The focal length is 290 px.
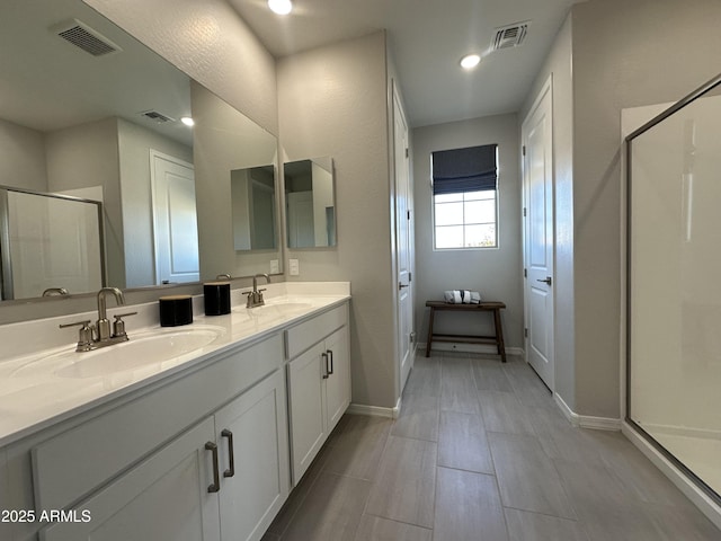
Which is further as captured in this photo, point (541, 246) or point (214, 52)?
point (541, 246)

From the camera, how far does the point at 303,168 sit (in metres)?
2.04

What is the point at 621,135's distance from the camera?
1717 mm

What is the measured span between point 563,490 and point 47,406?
1863mm

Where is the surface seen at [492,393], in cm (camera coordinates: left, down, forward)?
(-105, 98, 228)

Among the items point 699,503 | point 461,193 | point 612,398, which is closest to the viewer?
point 699,503

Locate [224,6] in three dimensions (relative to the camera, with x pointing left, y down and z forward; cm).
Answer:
(78, -151, 164)

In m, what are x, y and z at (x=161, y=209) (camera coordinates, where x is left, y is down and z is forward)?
(0.89, -0.27, 1.28)

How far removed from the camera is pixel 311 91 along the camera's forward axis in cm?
204

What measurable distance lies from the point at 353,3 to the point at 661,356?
270 centimetres

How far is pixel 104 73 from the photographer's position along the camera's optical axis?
1.08 metres

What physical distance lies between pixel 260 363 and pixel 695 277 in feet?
7.10

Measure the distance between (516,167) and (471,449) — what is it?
278 cm

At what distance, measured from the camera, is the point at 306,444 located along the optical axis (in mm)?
1341

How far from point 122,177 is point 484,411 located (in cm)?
243

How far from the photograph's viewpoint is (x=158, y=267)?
125cm

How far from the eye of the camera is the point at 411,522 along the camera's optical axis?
3.85 ft

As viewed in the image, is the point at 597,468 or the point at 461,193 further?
the point at 461,193

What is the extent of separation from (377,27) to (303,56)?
21.9 inches

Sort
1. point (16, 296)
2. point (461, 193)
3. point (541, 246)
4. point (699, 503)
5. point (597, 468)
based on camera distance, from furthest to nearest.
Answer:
point (461, 193)
point (541, 246)
point (597, 468)
point (699, 503)
point (16, 296)

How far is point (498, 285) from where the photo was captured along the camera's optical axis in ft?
10.5

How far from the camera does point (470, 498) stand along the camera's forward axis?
1.29m

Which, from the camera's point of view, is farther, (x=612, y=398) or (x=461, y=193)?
(x=461, y=193)
